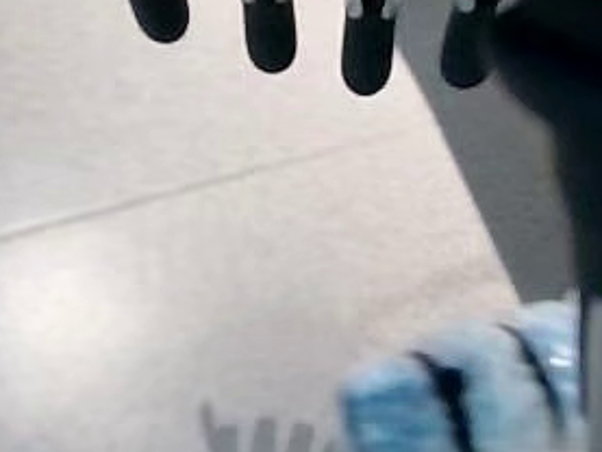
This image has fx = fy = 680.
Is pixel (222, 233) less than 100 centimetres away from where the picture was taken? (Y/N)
Y
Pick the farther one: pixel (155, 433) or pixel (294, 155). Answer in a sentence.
Between pixel (155, 433) and pixel (294, 155), the greater distance from the camera belongs to pixel (294, 155).
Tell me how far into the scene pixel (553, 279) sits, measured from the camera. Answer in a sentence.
The estimated depth of pixel (553, 279) from the camera is 51.2 centimetres.
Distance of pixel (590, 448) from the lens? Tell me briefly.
The scene depth at pixel (590, 448) is 10.1 centimetres.
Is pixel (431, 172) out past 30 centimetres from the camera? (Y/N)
Y
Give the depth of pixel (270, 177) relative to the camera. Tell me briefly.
The photo places pixel (270, 177) at a depth of 50.1 centimetres.
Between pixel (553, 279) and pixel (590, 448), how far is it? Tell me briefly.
Pixel (590, 448) and pixel (553, 279) sit about 43.7 centimetres from each other.
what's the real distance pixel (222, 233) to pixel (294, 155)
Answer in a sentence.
The direct distance between pixel (222, 233) and pixel (294, 155) works out to 8.3 centimetres.
